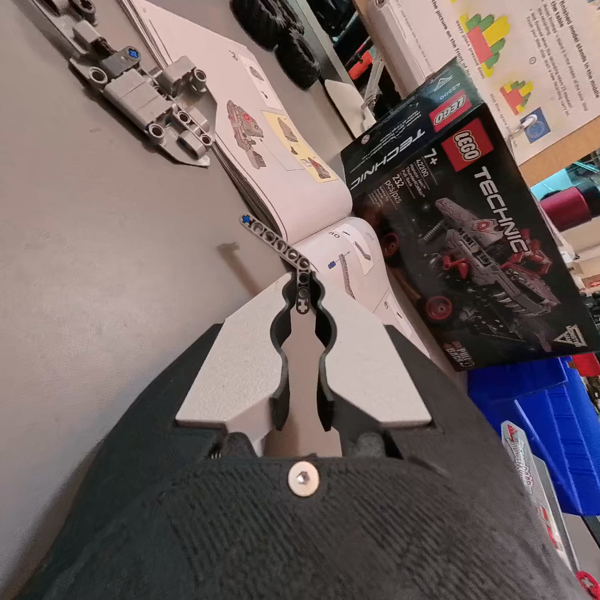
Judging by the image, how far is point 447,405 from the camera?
0.067 meters

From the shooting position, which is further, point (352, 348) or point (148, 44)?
point (148, 44)

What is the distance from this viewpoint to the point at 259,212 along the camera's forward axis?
183 millimetres

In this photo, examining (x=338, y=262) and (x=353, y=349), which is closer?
(x=353, y=349)

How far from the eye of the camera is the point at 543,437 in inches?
16.11

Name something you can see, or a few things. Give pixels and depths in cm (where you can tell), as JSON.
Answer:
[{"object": "blue bin", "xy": [546, 440]}, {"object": "blue pin", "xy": [245, 219], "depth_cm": 14.4}, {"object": "grey bent beam", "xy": [278, 246], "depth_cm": 14.6}, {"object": "grey partial build", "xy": [145, 98], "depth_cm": 13.9}, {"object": "open instruction booklet", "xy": [262, 139], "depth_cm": 21.7}]

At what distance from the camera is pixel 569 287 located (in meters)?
0.238

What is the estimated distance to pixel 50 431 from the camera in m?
0.086

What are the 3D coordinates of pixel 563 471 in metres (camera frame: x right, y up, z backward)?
(0.371, -0.240, -0.363)

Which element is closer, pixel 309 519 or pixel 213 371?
pixel 309 519

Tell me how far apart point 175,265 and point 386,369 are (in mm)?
113

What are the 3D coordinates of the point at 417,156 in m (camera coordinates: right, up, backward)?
(0.111, 0.136, -0.242)

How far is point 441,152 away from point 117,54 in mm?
243

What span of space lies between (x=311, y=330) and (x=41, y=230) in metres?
0.144

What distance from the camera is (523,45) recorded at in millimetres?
280

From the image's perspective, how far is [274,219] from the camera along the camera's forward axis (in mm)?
180

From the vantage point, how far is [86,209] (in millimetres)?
115

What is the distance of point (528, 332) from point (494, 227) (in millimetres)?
124
